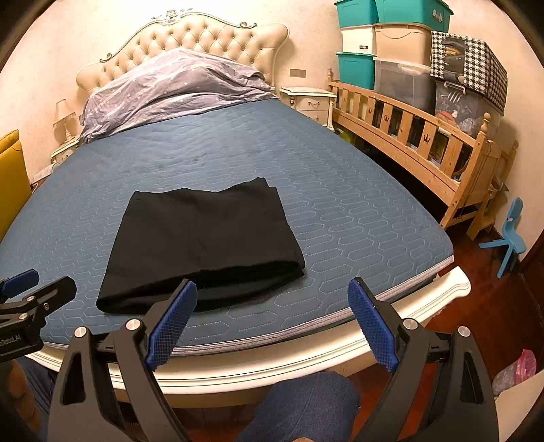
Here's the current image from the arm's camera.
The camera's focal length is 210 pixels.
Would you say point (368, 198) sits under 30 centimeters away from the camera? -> no
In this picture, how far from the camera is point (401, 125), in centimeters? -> ~110.0 centimeters
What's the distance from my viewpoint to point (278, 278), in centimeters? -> ~26.5 centimeters
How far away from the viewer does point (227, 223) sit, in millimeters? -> ~329 millimeters
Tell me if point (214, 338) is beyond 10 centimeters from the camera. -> yes
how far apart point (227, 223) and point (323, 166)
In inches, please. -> ~13.2 inches
